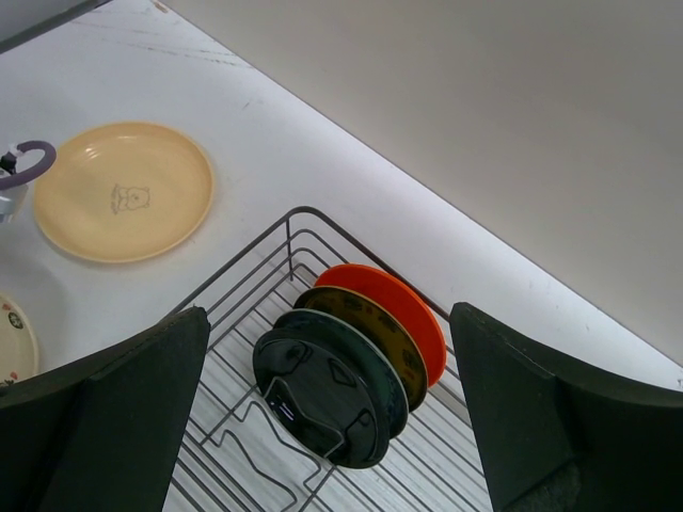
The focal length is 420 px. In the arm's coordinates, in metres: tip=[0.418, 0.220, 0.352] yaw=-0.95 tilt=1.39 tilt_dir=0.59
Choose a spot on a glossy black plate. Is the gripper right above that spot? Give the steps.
Glossy black plate: at (314, 394)
Going straight down, the gripper lands at: (282, 433)
Error right in the image ≈ 0.022 m
Error up in the image ≈ 0.022 m
Image right, in the arm's axes = (cos(yaw), sin(yaw)) = (cos(-0.95), sin(-0.95)) = (0.582, -0.813)
Image up, in the arm's axes = (-sin(yaw), cos(yaw)) = (0.813, 0.582)
Move = error right * image right + error up * image up = 0.022 * (0.582, -0.813) + 0.022 * (0.813, 0.582) = (0.031, -0.005) m
Goal = tip + move = (0.418, 0.220) + (0.031, -0.005) = (0.449, 0.215) m
Length of the move = sqrt(0.031^2 + (-0.005)^2) = 0.031 m
Lined up (within 0.02 m)? 0.031 >= 0.02, so no
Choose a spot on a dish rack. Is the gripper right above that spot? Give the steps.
Dish rack: at (240, 463)
Going straight down, the gripper lands at: (282, 433)
Error right in the image ≈ -0.039 m
Error up in the image ≈ -0.029 m
Image right, in the arm's axes = (cos(yaw), sin(yaw)) = (cos(-0.95), sin(-0.95)) = (0.582, -0.813)
Image up, in the arm's axes = (-sin(yaw), cos(yaw)) = (0.813, 0.582)
Move = error right * image right + error up * image up = -0.039 * (0.582, -0.813) + (-0.029) * (0.813, 0.582) = (-0.046, 0.015) m
Goal = tip + move = (0.418, 0.220) + (-0.046, 0.015) = (0.372, 0.235) m
Length of the move = sqrt((-0.046)^2 + 0.015^2) = 0.048 m
Lined up (within 0.02 m)? 0.048 >= 0.02, so no
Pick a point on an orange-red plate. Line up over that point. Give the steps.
Orange-red plate: at (364, 280)
Going straight down, the gripper lands at: (282, 433)
Error right in the image ≈ 0.059 m
Error up in the image ≈ 0.113 m
Image right, in the arm's axes = (cos(yaw), sin(yaw)) = (cos(-0.95), sin(-0.95)) = (0.582, -0.813)
Image up, in the arm's axes = (-sin(yaw), cos(yaw)) = (0.813, 0.582)
Move = error right * image right + error up * image up = 0.059 * (0.582, -0.813) + 0.113 * (0.813, 0.582) = (0.126, 0.018) m
Goal = tip + move = (0.418, 0.220) + (0.126, 0.018) = (0.544, 0.238) m
Length of the move = sqrt(0.126^2 + 0.018^2) = 0.127 m
Lined up to begin with (within 0.02 m)? 0.127 >= 0.02, so no
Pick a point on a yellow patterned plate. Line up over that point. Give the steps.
Yellow patterned plate: at (345, 304)
Going straight down, the gripper lands at: (282, 433)
Error right in the image ≈ 0.044 m
Error up in the image ≈ 0.095 m
Image right, in the arm's axes = (cos(yaw), sin(yaw)) = (cos(-0.95), sin(-0.95)) = (0.582, -0.813)
Image up, in the arm's axes = (-sin(yaw), cos(yaw)) = (0.813, 0.582)
Move = error right * image right + error up * image up = 0.044 * (0.582, -0.813) + 0.095 * (0.813, 0.582) = (0.103, 0.020) m
Goal = tip + move = (0.418, 0.220) + (0.103, 0.020) = (0.521, 0.240) m
Length of the move = sqrt(0.103^2 + 0.020^2) = 0.105 m
Lined up to begin with (within 0.02 m)? 0.105 >= 0.02, so no
